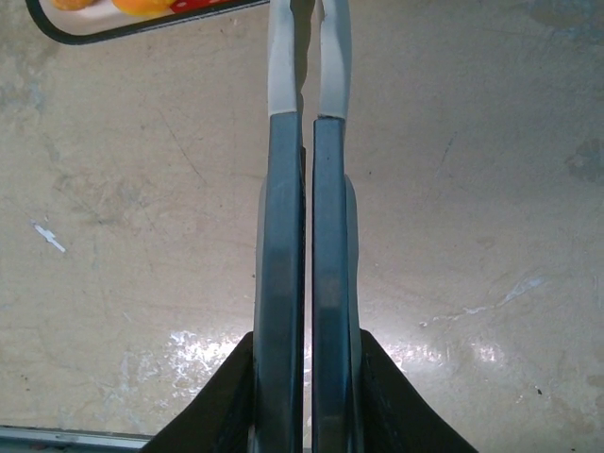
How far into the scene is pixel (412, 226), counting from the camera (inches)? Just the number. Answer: 8.4
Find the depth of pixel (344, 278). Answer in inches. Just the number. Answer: 3.1
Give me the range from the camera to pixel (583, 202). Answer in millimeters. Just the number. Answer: 193
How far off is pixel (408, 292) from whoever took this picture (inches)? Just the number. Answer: 8.6
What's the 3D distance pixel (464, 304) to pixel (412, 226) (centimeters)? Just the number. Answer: 5.3
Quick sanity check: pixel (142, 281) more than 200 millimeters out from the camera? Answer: Yes.
